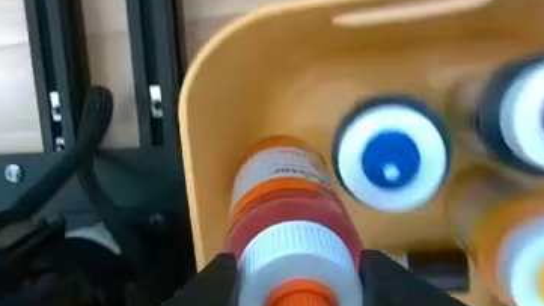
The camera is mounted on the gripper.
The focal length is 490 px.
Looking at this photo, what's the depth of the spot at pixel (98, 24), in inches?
9.7 in.
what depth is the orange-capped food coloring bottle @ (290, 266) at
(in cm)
9.8 cm.
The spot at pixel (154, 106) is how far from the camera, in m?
0.227 m.
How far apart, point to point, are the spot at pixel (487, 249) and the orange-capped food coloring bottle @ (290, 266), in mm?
73 mm.
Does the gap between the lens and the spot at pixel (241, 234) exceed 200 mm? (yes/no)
No.
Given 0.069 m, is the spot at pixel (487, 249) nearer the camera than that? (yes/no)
No.
